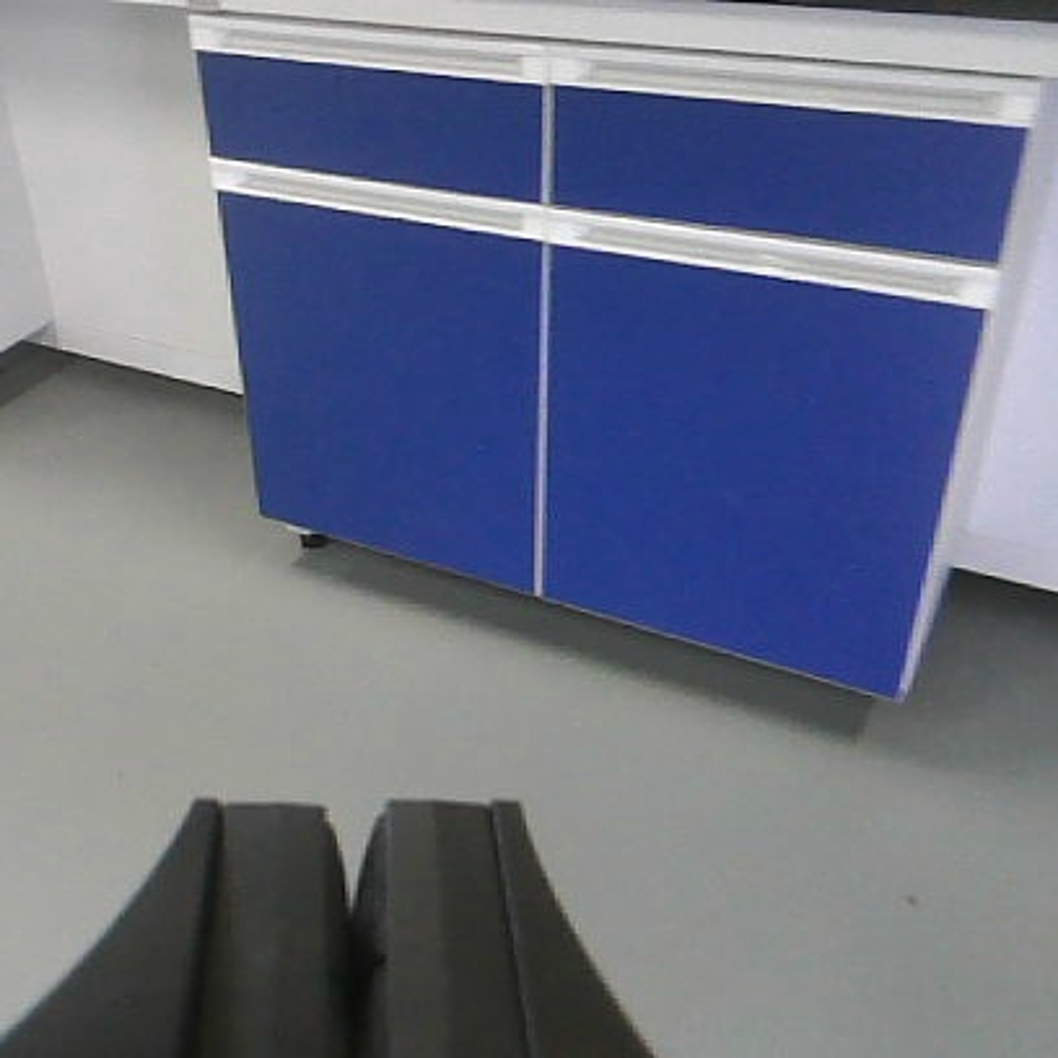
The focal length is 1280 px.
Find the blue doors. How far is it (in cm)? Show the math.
Location: (600, 390)
Endpoints: (548, 439), (940, 504)
Apparent size = √((940 - 548)² + (504 - 439)²) = 397 px
Real size ≈ 36.4 cm
Depth = focal length × real size / apparent size = 1280 × 36.4 / 397 = 117.4 cm
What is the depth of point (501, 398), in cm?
129.4
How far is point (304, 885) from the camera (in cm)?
10.5
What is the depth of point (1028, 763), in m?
1.32
